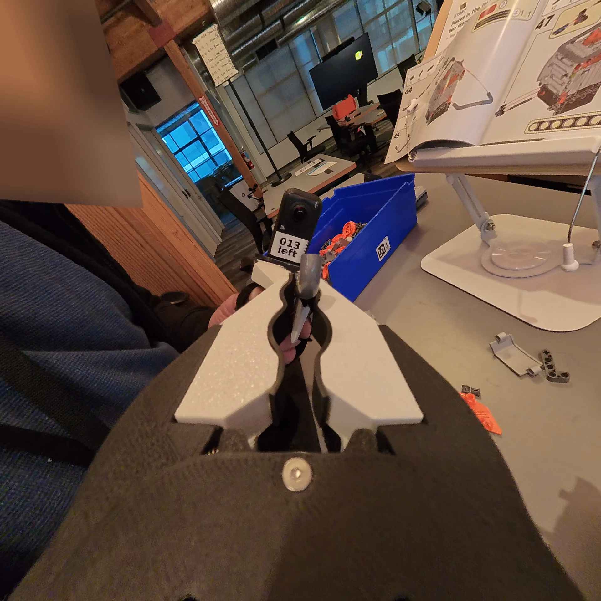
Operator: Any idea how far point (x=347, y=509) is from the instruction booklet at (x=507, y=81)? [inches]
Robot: Approximately 14.5 inches.
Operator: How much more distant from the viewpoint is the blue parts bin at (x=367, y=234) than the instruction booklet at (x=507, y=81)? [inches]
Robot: 7.2 inches behind.
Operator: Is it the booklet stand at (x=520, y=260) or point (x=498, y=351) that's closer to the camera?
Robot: Point (x=498, y=351) is closer.
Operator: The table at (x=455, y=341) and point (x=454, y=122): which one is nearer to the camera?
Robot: Point (x=454, y=122) is the nearer one.
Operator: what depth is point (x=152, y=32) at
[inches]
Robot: Looks like 141.3 inches.
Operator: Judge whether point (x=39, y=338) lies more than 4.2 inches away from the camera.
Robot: yes
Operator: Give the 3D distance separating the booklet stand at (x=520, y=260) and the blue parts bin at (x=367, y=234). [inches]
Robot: 8.2 inches
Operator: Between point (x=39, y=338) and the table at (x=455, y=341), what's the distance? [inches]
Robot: Somewhere around 16.1 inches.
